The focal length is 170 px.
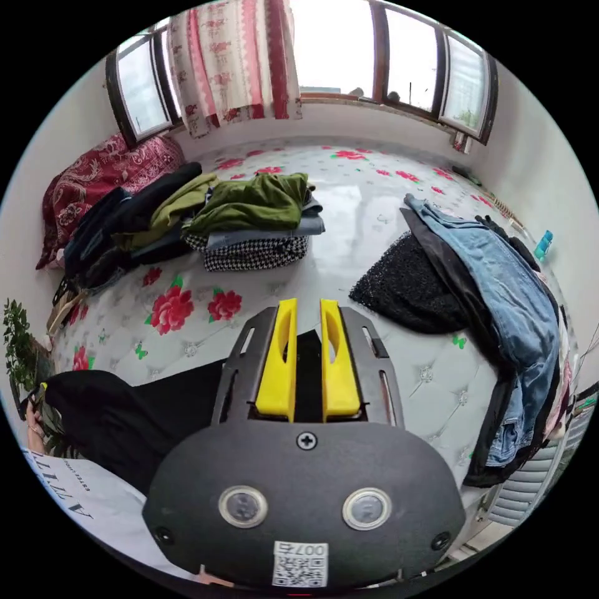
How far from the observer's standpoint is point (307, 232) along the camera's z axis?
12.52 inches

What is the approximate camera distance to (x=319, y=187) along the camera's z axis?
22.97 inches

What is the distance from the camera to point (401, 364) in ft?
0.928

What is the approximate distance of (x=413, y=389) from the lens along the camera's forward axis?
0.850 feet

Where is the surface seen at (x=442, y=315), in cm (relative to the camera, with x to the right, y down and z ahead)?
(29.1, 2.0, 29.2)

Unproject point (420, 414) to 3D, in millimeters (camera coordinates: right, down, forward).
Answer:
(216, 197, 236)

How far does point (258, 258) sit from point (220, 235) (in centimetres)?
11.1

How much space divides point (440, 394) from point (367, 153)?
1.321 m

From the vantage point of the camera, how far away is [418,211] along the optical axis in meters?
0.483

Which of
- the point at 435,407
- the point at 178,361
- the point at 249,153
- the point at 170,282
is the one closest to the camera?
the point at 435,407

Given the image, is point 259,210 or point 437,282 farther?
point 437,282

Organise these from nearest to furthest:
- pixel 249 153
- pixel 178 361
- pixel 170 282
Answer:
pixel 178 361
pixel 170 282
pixel 249 153

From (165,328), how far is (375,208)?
28.06 inches

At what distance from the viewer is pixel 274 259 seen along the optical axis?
388 millimetres

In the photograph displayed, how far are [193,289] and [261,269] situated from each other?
0.595ft

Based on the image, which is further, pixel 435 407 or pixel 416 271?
pixel 416 271

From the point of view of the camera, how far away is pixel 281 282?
0.380 metres

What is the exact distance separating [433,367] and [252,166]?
1.124 m

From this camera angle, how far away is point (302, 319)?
33.7 centimetres

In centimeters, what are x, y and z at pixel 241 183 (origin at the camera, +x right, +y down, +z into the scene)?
(-11.8, -24.3, 28.9)

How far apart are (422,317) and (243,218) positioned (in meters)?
0.392

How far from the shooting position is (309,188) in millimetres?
310
